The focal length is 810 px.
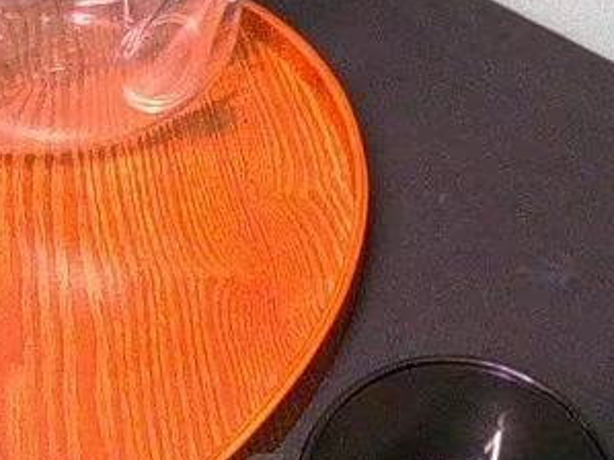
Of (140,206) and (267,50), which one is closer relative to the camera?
(140,206)

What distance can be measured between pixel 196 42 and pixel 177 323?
0.294 ft

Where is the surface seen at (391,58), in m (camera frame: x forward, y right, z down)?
(0.366, 0.039, -0.078)

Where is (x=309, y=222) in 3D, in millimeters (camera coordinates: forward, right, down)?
(282, 1, -2)

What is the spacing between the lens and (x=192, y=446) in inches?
8.68

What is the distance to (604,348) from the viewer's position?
9.66 inches

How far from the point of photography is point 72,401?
0.763ft

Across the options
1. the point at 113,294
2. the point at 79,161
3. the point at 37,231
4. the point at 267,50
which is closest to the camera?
the point at 113,294

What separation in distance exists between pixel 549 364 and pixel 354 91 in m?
0.156

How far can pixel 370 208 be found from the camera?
29.3 cm

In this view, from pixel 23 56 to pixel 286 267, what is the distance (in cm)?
10.8

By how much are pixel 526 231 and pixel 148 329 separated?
0.437 ft

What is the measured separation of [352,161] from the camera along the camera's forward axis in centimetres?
29.3

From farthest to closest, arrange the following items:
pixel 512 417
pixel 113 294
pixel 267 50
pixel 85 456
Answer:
1. pixel 267 50
2. pixel 113 294
3. pixel 85 456
4. pixel 512 417

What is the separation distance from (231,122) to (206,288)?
87 millimetres

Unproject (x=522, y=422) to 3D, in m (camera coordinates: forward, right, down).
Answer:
(0.179, 0.049, 0.044)

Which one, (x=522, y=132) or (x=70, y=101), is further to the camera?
(x=522, y=132)

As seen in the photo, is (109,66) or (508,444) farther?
(109,66)

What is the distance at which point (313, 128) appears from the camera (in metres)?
0.321

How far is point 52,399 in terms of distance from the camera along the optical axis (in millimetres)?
233

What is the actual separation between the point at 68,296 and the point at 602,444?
167mm

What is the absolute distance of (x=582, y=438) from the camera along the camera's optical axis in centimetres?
17.0

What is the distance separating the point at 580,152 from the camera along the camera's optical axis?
1.036 feet
